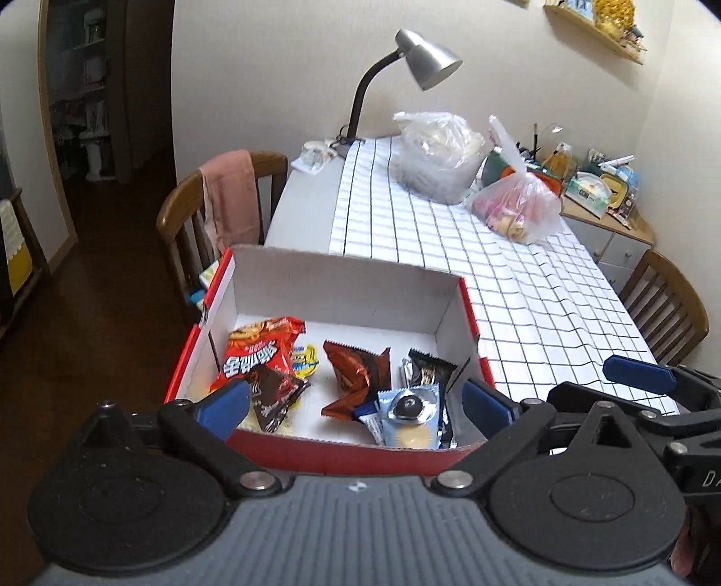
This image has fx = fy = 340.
Prompt: How far away does the snack box at pixel (343, 289) sit from the point where this was shot? I need it in mm.
Response: 405 millimeters

Prompt: depth from camera for the surface at (466, 565)
I need it in mm.
Response: 37 millimeters

Prompt: how far away is the surface at (350, 384) from the snack box at pixel (343, 289)
I need it in mm.
Response: 122 millimeters

Prompt: what is distance between the surface at (466, 565) and the surface at (595, 345)
I need it in mm.
Response: 623 millimeters

